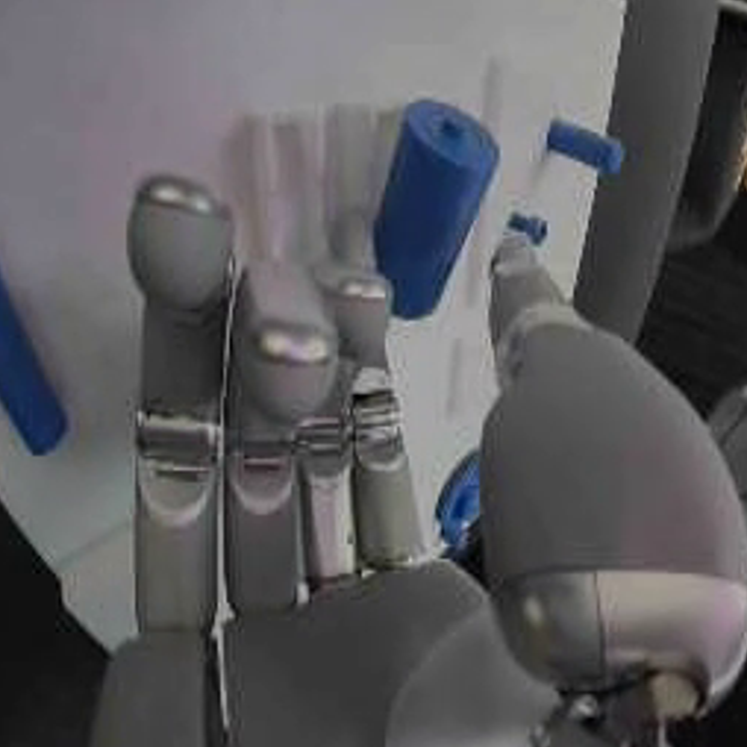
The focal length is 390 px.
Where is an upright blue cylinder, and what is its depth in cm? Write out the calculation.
Pixel: (433, 207)
Opposite edges: (383, 200), (471, 223)
Size in pixels = sqrt((471 - 383)^2 + (223 - 200)^2) = 91 px
Real size: about 3.1 cm
Distance from the camera = focal length * real size / size in pixels = 390 * 3.1 / 91 = 13.3 cm
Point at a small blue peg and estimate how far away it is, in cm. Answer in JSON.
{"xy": [586, 148], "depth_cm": 19.0}
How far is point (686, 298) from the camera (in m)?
1.727
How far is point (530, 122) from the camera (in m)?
0.196
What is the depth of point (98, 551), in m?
0.116
